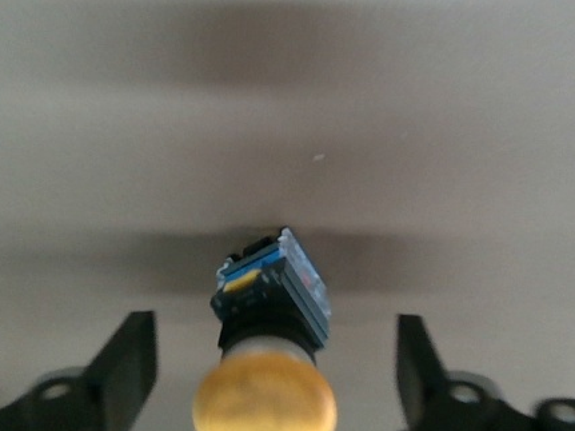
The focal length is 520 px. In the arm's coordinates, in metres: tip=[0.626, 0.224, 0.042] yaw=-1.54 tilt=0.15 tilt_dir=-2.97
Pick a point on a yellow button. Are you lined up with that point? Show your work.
Yellow button: pixel (264, 412)
Going straight down, the gripper lands at: (280, 336)
Offset right in the image ≈ -0.003 m
Offset up in the image ≈ 0.000 m
Image right, in the arm's axes = (cos(yaw), sin(yaw)) = (cos(-1.54), sin(-1.54)) = (0.031, -1.000)
Image up, in the arm's axes = (-sin(yaw), cos(yaw)) = (1.000, 0.031)
Move = offset right · image right + offset up · image up = -0.003 · (0.031, -1.000) + 0.000 · (1.000, 0.031) = (0.000, 0.003) m
Target = tip + move = (0.626, 0.224) + (0.000, 0.003) = (0.626, 0.227) m
Distance to move = √(0.000² + 0.003²) = 0.003 m
Lined up (within 0.02 m)? 0.003 < 0.02, so yes
